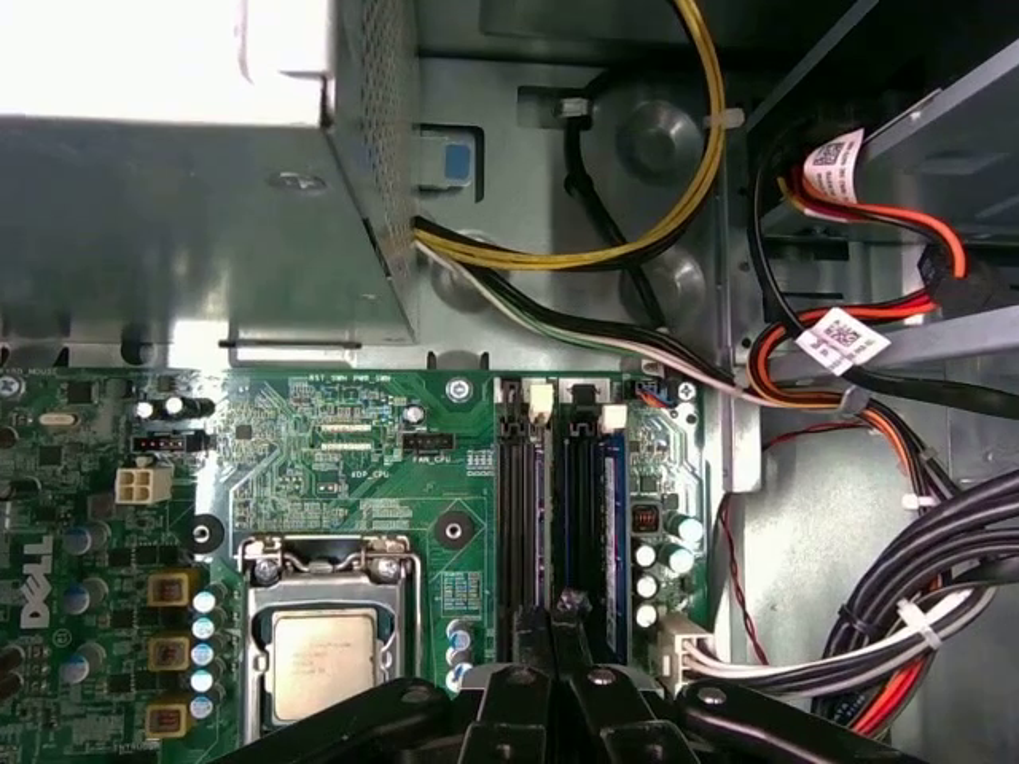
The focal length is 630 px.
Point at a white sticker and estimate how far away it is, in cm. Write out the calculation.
Location: (830, 167)
Edge pixels: (828, 197), (834, 138)
Size in the image = sqrt((834 - 828)^2 + (197 - 138)^2) = 59 px
True size: about 1.4 cm
Distance = focal length * true size / size in the image = 630 * 1.4 / 59 = 14.9 cm
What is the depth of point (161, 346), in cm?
19.5
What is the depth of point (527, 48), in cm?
21.1
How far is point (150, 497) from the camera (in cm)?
17.6
